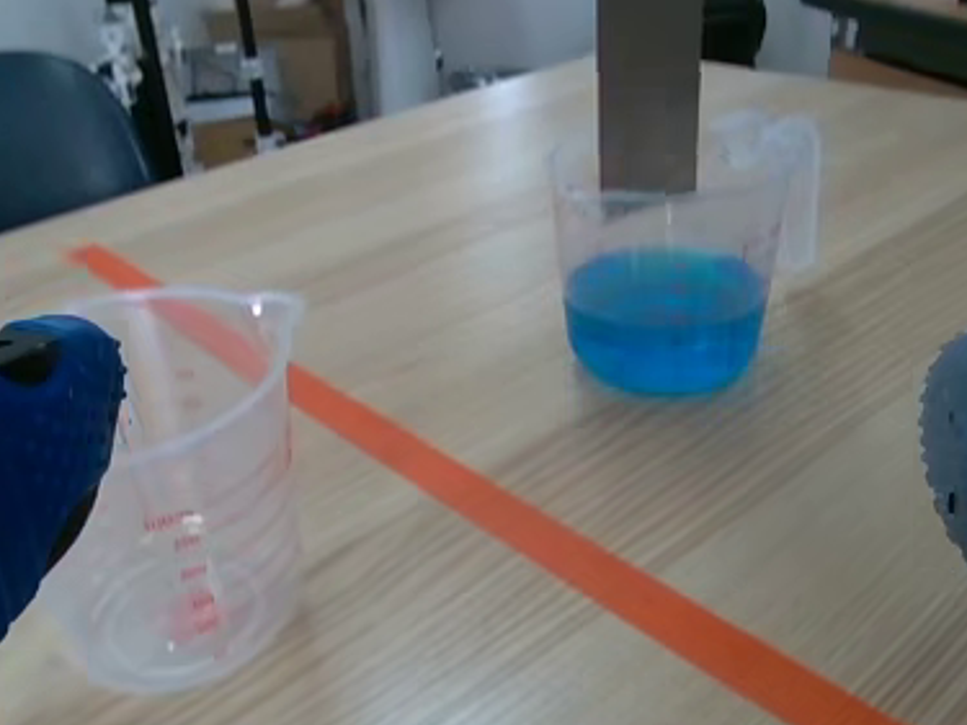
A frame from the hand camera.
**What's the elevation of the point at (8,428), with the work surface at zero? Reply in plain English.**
Its height is 16.2 cm.

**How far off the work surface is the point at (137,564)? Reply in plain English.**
It's 5.5 cm up.

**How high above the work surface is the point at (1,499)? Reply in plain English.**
Its height is 15.7 cm.

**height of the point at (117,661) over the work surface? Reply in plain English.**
It's 1.9 cm up.

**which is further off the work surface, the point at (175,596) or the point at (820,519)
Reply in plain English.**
It's the point at (175,596).

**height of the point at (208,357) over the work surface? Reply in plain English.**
Its height is 7.1 cm.

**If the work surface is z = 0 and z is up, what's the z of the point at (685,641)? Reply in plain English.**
Its height is 0.0 cm.

